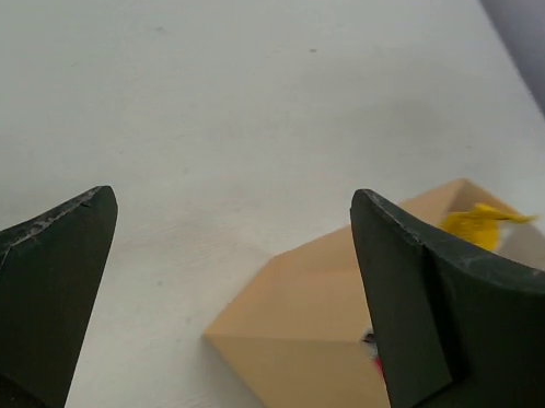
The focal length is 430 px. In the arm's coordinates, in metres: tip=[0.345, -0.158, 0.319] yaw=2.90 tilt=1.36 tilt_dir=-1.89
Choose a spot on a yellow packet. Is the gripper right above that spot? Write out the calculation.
Yellow packet: pixel (475, 226)
Going straight down, the gripper lands at: (129, 300)
Error right in the picture ≈ 0.131 m
Error up in the picture ≈ 0.009 m
Picture right, in the arm's axes = (cos(yaw), sin(yaw)) = (cos(2.90), sin(2.90)) = (-0.971, 0.239)
Picture up, in the arm's axes = (-sin(yaw), cos(yaw)) = (-0.239, -0.971)
Move = error right × picture right + error up × picture up = 0.131 × (-0.971, 0.239) + 0.009 × (-0.239, -0.971) = (-0.129, 0.023) m
New position = tip + move = (0.345, -0.158) + (-0.129, 0.023) = (0.216, -0.135) m
Distance to move = √((-0.129)² + 0.023²) = 0.131 m
Lined up (within 0.02 m)? 0.131 ≥ 0.02, so no
